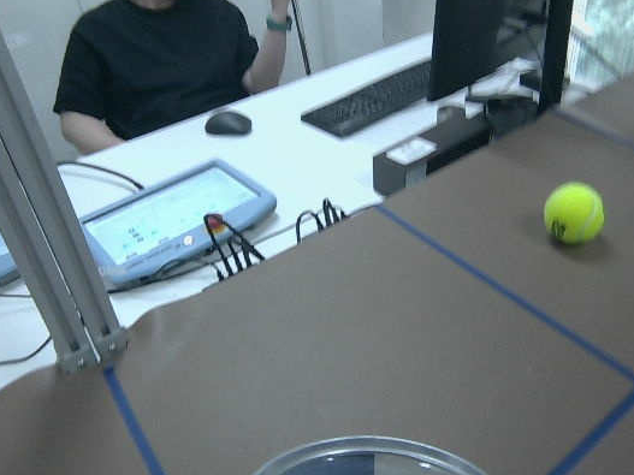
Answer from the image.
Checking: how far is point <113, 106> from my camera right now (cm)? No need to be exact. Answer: By my estimate, point <113, 106> is 147 cm from the camera.
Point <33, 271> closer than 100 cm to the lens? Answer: Yes
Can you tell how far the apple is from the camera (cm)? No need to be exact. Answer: This photo doesn't show any apple.
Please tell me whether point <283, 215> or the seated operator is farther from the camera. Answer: As for point <283, 215> and the seated operator, the farther away is the seated operator.
